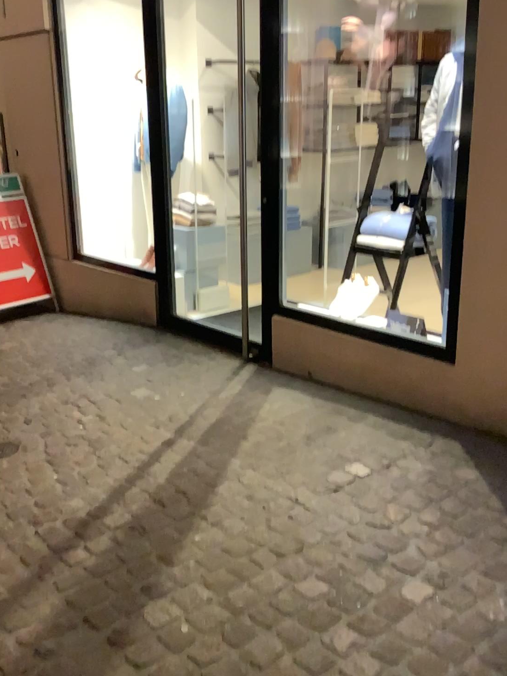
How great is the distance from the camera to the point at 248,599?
7.27 feet

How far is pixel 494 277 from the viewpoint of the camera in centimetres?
310

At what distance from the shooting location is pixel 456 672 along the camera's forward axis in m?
1.89

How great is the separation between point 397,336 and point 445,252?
0.54 metres

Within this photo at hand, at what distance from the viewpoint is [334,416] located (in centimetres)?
359

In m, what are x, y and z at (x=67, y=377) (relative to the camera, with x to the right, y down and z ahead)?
(-1.10, 0.24, 4.33)

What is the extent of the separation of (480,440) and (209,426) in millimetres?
1223

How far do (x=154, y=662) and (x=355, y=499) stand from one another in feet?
3.47

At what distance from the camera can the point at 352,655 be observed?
1967mm

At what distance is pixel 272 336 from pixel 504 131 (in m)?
1.75

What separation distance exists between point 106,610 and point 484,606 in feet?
3.56

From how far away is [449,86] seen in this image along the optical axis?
3.56 m

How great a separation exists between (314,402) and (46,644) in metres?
1.99

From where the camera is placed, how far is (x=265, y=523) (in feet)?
8.63

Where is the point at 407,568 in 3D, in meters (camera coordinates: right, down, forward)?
(0.47, 0.71, 2.33)

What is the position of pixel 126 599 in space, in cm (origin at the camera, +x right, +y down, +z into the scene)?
(-38, 79, 224)

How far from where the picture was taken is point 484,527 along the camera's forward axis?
2532 millimetres

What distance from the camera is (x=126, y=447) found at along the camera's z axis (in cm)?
336
